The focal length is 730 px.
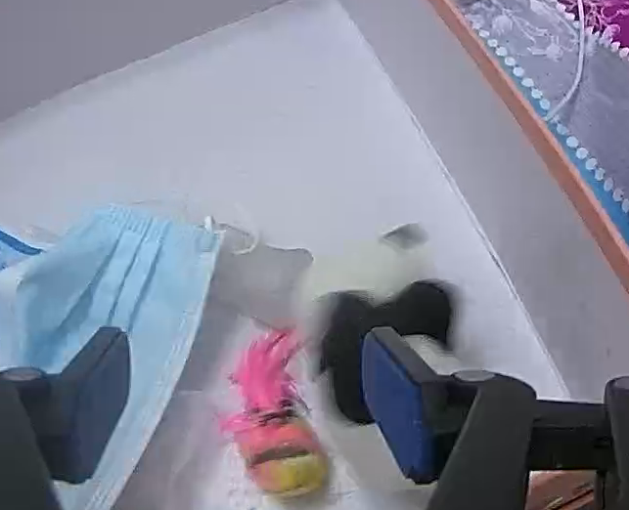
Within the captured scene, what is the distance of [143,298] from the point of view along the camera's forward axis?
31.8cm

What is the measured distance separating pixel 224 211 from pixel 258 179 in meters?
0.025

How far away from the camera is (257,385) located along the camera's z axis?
0.315 m

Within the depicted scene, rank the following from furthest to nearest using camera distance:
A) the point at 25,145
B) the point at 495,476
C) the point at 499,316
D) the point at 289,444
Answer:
1. the point at 25,145
2. the point at 499,316
3. the point at 289,444
4. the point at 495,476

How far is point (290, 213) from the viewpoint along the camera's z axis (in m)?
0.363

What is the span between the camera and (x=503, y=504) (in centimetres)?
6.9

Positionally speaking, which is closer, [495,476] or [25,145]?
[495,476]

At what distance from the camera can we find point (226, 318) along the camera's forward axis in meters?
0.340

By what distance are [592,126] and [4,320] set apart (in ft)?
0.990

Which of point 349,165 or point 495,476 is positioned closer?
point 495,476

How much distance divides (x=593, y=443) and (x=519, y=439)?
1.3 centimetres

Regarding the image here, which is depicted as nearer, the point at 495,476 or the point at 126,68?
the point at 495,476

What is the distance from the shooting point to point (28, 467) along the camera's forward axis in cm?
7.2

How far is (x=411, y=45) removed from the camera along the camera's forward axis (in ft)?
1.064

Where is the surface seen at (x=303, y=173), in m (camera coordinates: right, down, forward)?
(-0.005, -0.042, 0.373)

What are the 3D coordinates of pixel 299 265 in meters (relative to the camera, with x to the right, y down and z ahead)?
(-0.007, 0.005, 0.329)

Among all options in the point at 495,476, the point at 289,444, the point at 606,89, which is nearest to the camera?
the point at 495,476

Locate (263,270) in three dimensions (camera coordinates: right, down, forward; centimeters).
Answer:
(-2.3, 0.7, 32.8)

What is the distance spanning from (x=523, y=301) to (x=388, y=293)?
77mm

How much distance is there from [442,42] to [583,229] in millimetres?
103

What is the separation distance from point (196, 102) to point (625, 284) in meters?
0.281

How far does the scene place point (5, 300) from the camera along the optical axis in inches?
11.62

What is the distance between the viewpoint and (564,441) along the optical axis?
90mm
